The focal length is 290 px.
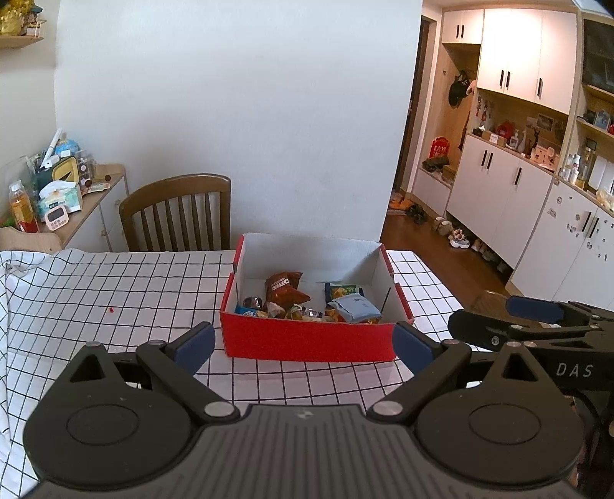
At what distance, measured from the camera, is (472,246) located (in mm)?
2318

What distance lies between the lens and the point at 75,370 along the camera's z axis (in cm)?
6.3

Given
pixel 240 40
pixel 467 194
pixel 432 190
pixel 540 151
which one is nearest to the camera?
pixel 240 40

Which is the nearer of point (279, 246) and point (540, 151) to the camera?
point (279, 246)

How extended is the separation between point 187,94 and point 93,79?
455 millimetres

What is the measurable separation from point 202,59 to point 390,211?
2357 millimetres

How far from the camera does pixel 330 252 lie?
0.569 metres

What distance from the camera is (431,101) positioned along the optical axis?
8.212 feet

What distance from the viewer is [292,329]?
381mm

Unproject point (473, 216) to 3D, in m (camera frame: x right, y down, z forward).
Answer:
(1.499, -0.345, 2.203)

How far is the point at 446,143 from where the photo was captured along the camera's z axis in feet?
9.056

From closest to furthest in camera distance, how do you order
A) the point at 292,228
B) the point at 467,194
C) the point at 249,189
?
1. the point at 249,189
2. the point at 292,228
3. the point at 467,194

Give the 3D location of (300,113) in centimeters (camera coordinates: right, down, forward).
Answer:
(-1.4, -59.6, 110.3)

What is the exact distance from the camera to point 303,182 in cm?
129.6

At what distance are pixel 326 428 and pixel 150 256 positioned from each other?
2.216ft

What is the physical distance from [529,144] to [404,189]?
5.247 feet

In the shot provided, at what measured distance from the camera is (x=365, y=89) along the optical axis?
3.553 feet

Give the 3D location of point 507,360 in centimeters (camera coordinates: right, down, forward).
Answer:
(6.6, 3.4, 7.1)

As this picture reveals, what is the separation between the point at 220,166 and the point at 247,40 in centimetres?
55.6

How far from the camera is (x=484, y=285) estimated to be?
6.366ft

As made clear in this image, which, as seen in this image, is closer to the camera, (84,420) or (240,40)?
(84,420)

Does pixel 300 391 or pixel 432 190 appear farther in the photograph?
pixel 432 190
